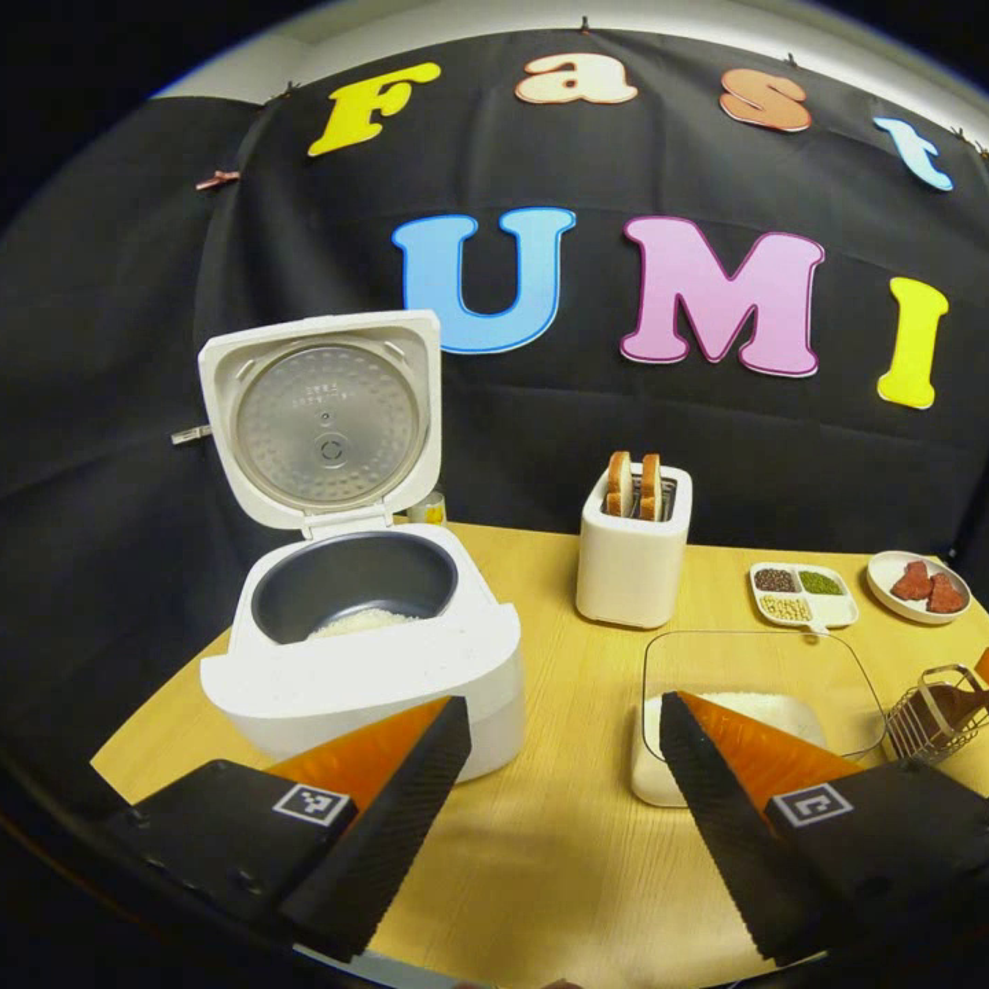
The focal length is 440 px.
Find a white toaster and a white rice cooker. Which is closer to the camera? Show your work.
White toaster: pixel (636, 563), depth ≈ 46.5 cm
White rice cooker: pixel (363, 673), depth ≈ 21.5 cm
Depths: 21.5 < 46.5
Closer: white rice cooker
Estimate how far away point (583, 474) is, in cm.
73.4
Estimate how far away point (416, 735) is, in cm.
11.0
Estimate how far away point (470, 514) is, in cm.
79.4
